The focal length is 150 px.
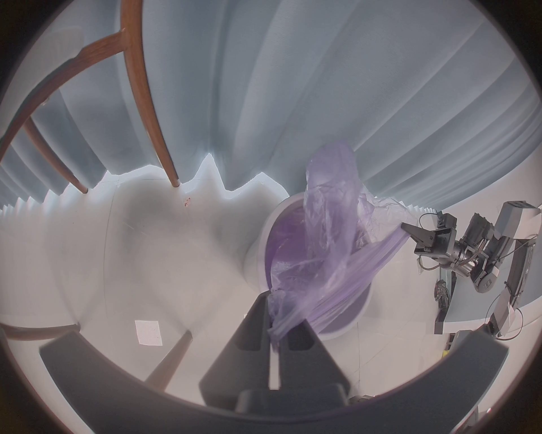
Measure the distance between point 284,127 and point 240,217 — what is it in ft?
0.906

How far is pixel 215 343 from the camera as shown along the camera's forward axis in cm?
28.1

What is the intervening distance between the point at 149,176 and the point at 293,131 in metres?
0.454

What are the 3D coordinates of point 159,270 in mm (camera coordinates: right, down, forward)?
(-293, 139, 308)

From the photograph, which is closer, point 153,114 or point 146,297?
point 153,114

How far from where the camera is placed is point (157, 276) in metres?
0.301

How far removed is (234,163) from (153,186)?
0.290m

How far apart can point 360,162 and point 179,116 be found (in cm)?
46.3

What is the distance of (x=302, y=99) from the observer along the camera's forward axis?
246 mm

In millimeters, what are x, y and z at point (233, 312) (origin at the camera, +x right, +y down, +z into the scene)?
(-101, 251, 334)

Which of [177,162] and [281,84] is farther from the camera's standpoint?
[177,162]

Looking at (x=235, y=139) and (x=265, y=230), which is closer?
(x=265, y=230)

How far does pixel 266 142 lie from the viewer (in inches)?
12.65

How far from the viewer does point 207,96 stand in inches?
9.79

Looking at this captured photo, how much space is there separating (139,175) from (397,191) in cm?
109.1

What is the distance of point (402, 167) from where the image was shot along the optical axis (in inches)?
15.53

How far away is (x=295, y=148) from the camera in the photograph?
1.136 feet

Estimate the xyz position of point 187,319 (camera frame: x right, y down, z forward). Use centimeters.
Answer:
(-21.2, 25.7, 28.9)

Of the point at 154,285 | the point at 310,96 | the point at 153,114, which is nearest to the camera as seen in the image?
the point at 153,114

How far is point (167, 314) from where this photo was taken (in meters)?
0.276

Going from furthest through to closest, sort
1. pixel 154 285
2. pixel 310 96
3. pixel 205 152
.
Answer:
pixel 205 152 → pixel 154 285 → pixel 310 96

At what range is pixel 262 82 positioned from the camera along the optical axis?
150 millimetres

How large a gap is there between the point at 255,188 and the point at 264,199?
51 mm
